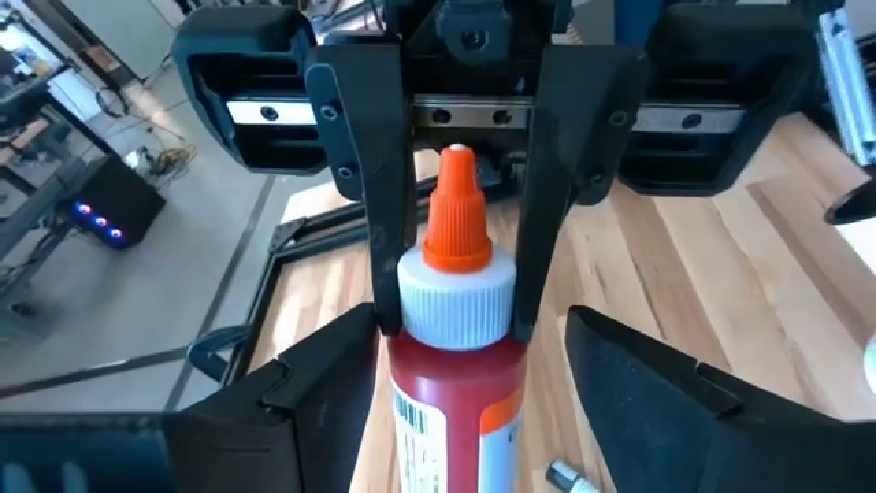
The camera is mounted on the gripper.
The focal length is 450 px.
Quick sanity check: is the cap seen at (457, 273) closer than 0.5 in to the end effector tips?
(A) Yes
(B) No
(B)
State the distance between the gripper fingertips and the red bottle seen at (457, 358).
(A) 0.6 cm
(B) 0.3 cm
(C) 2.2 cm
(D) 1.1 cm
(C)
